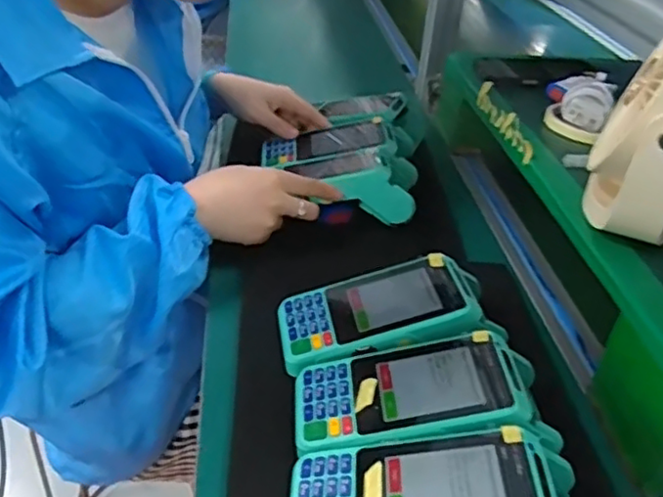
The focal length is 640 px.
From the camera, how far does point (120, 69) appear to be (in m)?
0.533

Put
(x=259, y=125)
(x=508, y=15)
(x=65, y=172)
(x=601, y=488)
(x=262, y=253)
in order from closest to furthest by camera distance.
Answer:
1. (x=601, y=488)
2. (x=65, y=172)
3. (x=262, y=253)
4. (x=259, y=125)
5. (x=508, y=15)

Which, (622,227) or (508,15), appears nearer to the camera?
(622,227)

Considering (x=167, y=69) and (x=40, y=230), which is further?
(x=167, y=69)

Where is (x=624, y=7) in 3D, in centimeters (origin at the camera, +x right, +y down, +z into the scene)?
(35.2, -29.0, 77.3)

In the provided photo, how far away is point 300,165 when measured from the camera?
69.2cm

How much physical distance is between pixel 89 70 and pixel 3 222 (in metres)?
0.136

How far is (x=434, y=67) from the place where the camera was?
0.910m

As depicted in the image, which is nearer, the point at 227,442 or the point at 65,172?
the point at 227,442

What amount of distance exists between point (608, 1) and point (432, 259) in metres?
0.475

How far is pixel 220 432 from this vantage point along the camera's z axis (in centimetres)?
44.4

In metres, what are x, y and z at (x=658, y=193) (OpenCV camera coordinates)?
(0.222, -0.037, 0.436)

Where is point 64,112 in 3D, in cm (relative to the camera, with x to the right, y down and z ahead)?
(-20.4, -10.4, 49.1)

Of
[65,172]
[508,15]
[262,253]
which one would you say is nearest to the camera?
[65,172]

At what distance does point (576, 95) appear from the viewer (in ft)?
2.092

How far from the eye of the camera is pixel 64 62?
0.487 meters

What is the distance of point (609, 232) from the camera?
1.567 ft

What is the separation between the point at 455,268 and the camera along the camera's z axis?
0.514 m

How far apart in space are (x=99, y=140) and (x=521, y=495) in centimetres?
41.5

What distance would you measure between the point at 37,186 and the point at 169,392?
0.248m

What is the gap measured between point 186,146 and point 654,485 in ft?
1.607

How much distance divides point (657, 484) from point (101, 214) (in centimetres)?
48.9

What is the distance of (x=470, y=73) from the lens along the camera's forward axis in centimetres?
79.1
